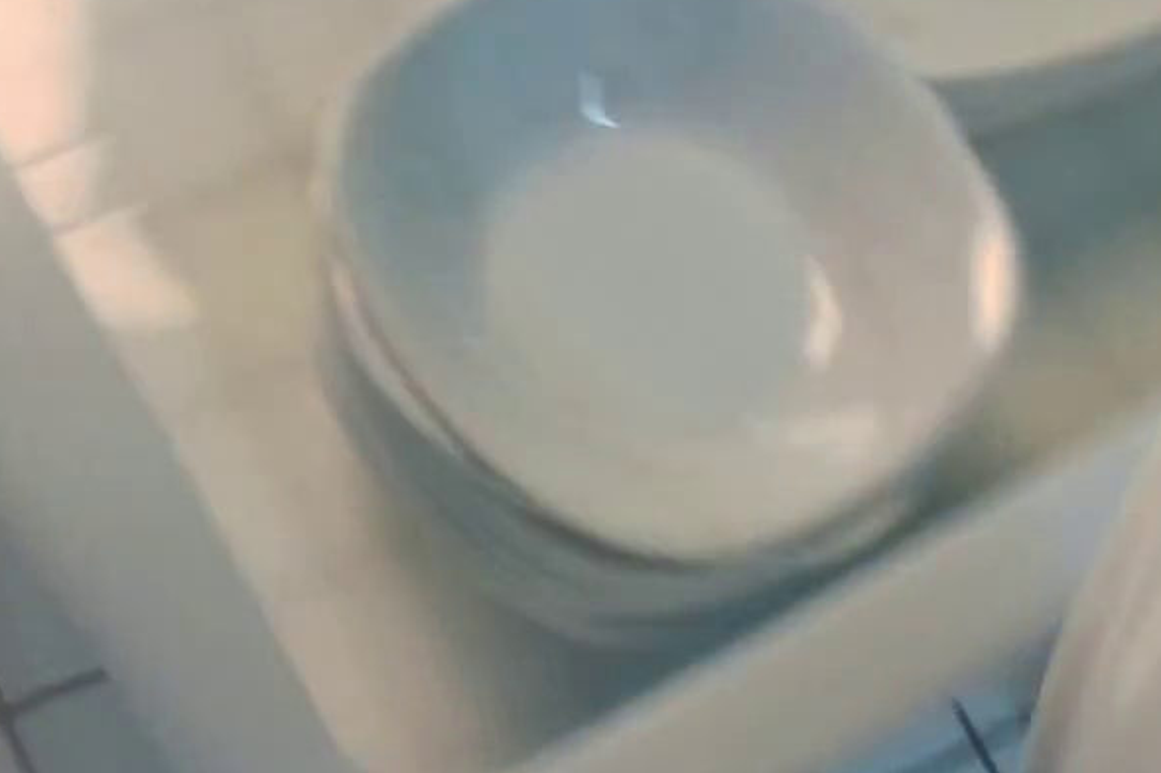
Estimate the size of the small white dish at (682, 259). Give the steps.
Physical span ≈ 13.7 cm
Edges: (440, 15), (907, 483)
Span in the image = √((907 - 440)² + (483 - 15)²) = 661 px
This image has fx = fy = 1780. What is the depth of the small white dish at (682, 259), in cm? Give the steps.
Depth = focal length · physical span / span in the image = 1780 · 13.7 / 661 = 36.9 cm
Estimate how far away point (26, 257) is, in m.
0.266
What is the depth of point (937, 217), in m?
0.363
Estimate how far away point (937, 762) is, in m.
0.410
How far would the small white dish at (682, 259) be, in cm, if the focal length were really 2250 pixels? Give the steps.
Depth = focal length · physical span / span in the image = 2250 · 13.7 / 661 = 46.6 cm
